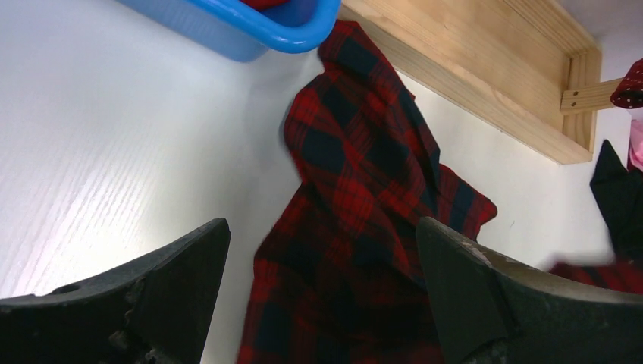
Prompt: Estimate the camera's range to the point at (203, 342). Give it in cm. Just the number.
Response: 11.6

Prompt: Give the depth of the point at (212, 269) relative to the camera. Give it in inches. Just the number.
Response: 4.9

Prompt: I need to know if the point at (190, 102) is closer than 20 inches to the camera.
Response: Yes.

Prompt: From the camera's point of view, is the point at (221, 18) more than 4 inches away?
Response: Yes.

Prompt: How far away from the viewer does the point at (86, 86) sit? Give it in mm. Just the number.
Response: 280

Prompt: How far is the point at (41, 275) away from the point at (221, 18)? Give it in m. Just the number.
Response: 0.246

